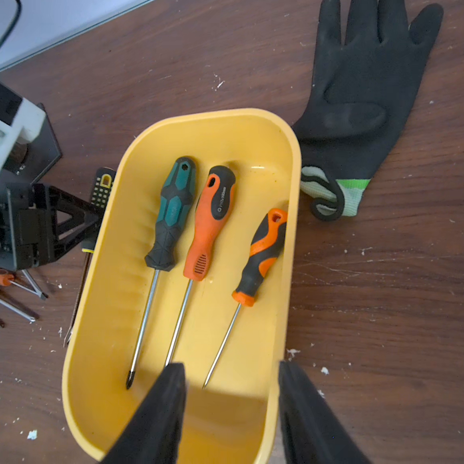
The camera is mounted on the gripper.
What move do the gripper fingers need, in their own frame, to reach the black textured glove at <363, 88>? Tell me briefly.
Estimate: 12.1 cm to the right, 8.3 cm up and 20.4 cm forward.
The gripper tips — how far from the storage box at <93, 358>? Tell me briefly.
Roughly 17.9 cm.
